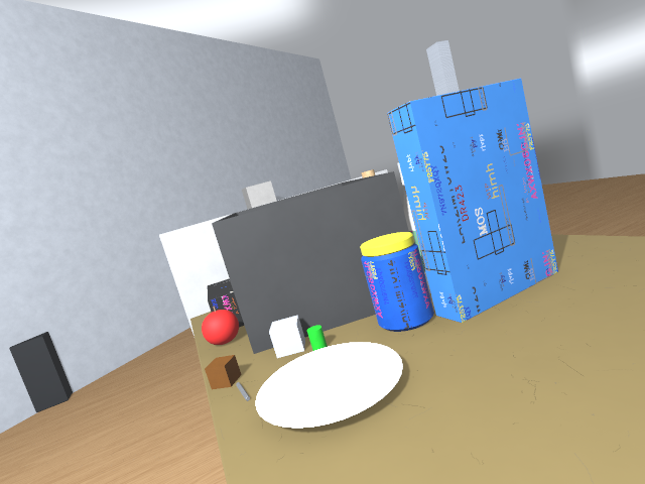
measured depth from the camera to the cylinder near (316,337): 57 centimetres
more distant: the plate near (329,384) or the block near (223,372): The block
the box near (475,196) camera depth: 54 centimetres
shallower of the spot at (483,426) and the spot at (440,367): The spot at (483,426)
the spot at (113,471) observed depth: 150 centimetres
